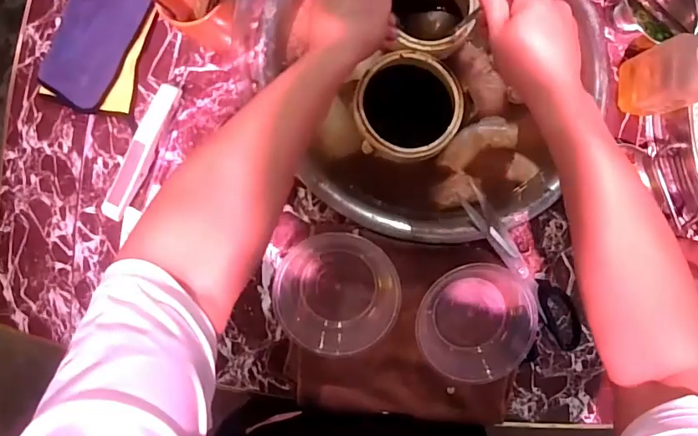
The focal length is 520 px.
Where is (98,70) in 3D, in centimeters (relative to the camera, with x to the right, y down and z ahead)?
(-32.6, -19.1, 59.3)

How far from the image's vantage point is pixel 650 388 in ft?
1.016

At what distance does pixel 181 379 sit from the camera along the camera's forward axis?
0.875 ft

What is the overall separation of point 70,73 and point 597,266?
0.650 metres

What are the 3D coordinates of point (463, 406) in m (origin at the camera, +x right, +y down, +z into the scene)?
(0.145, 0.238, 0.607)

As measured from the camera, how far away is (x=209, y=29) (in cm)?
59.6

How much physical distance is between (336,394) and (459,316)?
18.0 centimetres

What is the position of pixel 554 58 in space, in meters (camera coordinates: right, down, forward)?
(0.164, -0.125, 0.372)

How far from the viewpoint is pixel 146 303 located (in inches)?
11.24

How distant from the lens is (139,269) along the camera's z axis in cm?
30.2

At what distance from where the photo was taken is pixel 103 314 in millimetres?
279

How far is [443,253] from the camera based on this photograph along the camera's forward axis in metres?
0.603

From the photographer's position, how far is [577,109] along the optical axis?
370mm

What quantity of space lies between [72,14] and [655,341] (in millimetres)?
754

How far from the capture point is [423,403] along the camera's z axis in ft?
1.994
